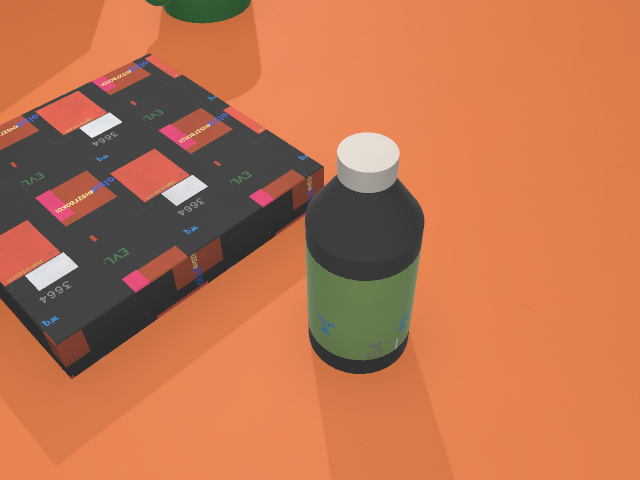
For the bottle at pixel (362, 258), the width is two inches.
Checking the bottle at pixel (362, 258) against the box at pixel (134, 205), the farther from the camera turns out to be the box.
